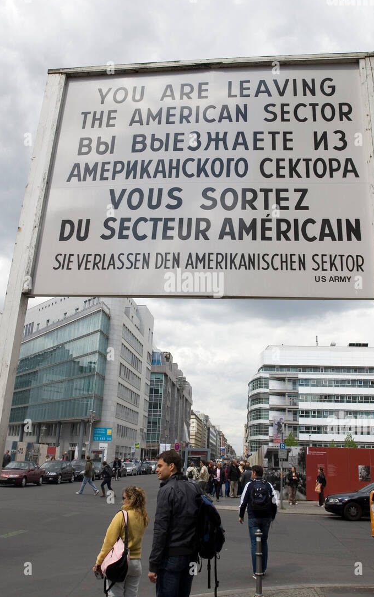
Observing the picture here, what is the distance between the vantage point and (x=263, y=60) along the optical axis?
3760 millimetres

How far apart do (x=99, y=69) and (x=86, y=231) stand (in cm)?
140

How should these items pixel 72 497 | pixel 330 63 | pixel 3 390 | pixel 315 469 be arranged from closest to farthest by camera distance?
1. pixel 3 390
2. pixel 330 63
3. pixel 72 497
4. pixel 315 469

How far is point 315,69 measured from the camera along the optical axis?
3728 mm

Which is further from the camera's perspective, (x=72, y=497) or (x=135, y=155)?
(x=72, y=497)

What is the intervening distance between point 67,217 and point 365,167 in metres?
2.11

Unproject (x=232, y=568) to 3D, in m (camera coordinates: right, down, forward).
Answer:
(0.80, 4.72, 8.56)

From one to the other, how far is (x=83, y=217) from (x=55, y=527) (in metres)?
11.1

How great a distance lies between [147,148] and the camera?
12.2 ft

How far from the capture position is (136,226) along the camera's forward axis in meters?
3.47

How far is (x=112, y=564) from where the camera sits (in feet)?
14.5

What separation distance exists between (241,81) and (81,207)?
1.55m

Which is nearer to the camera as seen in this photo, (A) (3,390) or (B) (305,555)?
(A) (3,390)

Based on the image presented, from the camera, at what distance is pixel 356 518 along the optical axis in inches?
688

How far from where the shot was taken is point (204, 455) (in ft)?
184

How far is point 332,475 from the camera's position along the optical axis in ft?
87.0

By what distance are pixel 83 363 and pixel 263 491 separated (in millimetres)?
60860

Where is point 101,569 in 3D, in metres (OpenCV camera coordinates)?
(-0.78, 2.48, 4.50)

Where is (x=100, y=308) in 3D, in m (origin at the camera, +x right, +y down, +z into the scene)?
(-11.30, 1.36, 64.96)

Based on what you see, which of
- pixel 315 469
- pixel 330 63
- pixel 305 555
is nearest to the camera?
pixel 330 63

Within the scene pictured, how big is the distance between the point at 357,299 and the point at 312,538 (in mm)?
11618

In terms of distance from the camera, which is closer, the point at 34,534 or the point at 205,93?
the point at 205,93

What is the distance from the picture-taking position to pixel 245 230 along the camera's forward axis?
335 cm
